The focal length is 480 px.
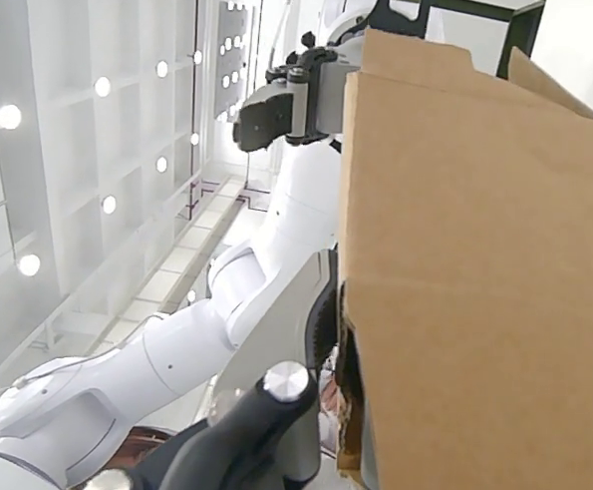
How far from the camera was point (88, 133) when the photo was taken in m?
5.418

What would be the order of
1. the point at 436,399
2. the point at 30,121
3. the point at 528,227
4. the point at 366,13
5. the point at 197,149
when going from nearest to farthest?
the point at 436,399 → the point at 528,227 → the point at 366,13 → the point at 30,121 → the point at 197,149

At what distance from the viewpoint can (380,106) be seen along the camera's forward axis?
117mm

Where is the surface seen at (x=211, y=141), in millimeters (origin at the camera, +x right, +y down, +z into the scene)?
(-1220, -1519, 7099)

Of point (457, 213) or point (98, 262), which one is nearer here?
point (457, 213)

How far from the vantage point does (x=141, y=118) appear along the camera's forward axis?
6.205m

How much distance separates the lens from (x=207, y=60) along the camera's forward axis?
6.831 metres

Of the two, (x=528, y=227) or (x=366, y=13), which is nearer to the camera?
(x=528, y=227)

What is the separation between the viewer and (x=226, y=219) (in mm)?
6824

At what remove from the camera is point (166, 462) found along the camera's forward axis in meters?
0.082

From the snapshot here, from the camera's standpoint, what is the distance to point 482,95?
127 mm

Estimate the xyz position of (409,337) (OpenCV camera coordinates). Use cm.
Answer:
(1.6, 1.3, 6.9)

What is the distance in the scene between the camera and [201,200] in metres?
7.139

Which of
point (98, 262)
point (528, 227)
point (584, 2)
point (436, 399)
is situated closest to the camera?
point (436, 399)

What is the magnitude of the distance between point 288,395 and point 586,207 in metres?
0.072

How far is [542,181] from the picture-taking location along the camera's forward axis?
98 millimetres

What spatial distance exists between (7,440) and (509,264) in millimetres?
581

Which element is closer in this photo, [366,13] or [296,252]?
[366,13]

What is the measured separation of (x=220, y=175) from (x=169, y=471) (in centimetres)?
723.2

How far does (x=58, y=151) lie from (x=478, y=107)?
5608mm

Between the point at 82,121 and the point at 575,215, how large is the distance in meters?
5.872

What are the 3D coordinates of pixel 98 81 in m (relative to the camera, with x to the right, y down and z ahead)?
(-2.144, -1.783, 5.411)

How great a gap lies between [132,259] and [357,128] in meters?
6.541
